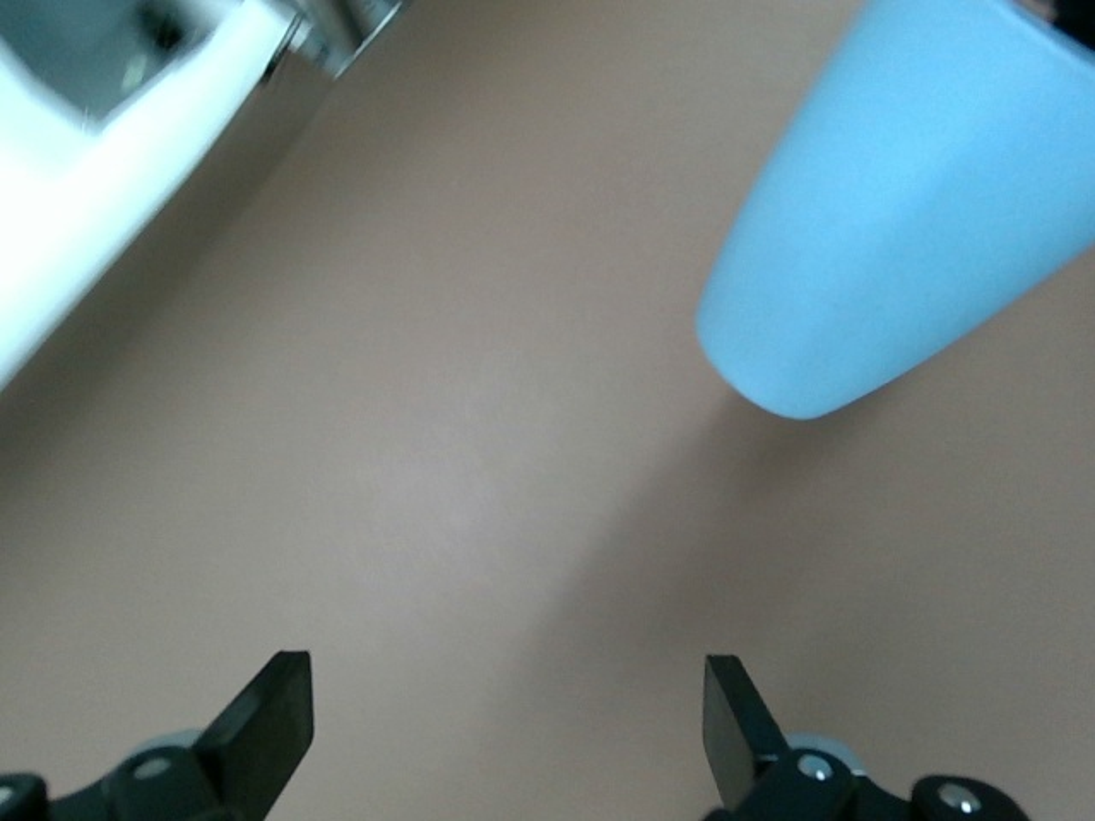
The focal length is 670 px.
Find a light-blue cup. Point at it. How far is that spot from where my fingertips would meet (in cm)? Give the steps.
Where the fingertips would meet: at (511, 668), depth ≈ 16.4 cm
Light-blue cup: at (926, 189), depth ≈ 16.8 cm
Ahead = object depth - fingertip depth = 16.8 - 16.4 = 0.4 cm
Right of the fingertips ≈ 10.6 cm
Down from the fingertips ≈ -12.1 cm
Straight-line distance = sqrt(ahead^2 + right^2 + down^2) = sqrt(0.4^2 + 10.6^2 + (-12.1)^2) = 16.1 cm
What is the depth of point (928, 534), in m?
0.444
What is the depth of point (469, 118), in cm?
47.4
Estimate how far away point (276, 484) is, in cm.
45.5
